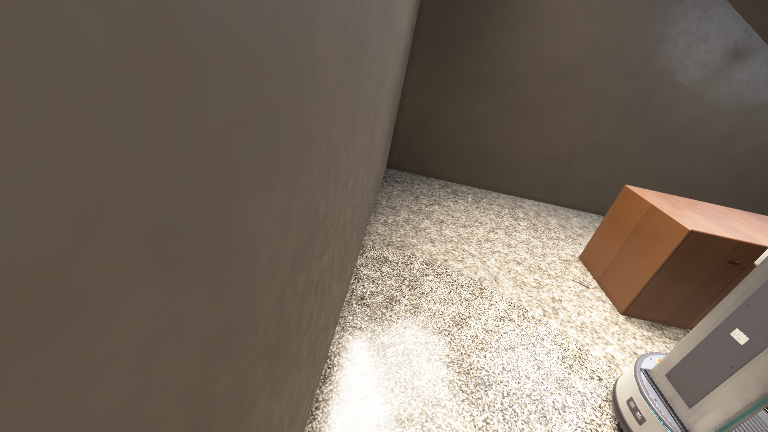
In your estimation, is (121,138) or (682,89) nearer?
(121,138)

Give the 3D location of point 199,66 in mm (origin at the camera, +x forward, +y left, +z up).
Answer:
(172, 104, 84)

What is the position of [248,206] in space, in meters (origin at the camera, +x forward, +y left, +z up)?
(0.271, 0.120, 0.008)

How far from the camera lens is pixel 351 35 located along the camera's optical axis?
507mm

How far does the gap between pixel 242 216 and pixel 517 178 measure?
3624mm

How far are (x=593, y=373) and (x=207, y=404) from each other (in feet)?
6.36

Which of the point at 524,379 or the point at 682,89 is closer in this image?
the point at 524,379

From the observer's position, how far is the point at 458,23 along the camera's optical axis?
282.8 cm

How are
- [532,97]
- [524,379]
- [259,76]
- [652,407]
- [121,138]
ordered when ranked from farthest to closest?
[532,97]
[524,379]
[652,407]
[259,76]
[121,138]

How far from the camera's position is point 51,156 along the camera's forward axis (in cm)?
10.9

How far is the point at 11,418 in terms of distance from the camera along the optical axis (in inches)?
4.52

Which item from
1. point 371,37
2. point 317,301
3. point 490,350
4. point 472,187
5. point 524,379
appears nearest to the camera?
point 371,37

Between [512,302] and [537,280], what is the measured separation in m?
0.40

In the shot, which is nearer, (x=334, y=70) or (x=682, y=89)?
(x=334, y=70)

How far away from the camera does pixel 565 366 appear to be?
1606 millimetres

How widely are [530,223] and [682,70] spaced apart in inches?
75.72

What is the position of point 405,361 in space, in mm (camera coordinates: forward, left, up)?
(1454, -102, -691)

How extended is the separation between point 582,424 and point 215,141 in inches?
70.86

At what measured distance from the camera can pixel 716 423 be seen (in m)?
1.07

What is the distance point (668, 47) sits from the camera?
2.74 meters

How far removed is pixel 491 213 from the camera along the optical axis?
3054 mm

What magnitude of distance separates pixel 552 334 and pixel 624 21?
2797 millimetres

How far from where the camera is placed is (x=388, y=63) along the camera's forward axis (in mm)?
1207
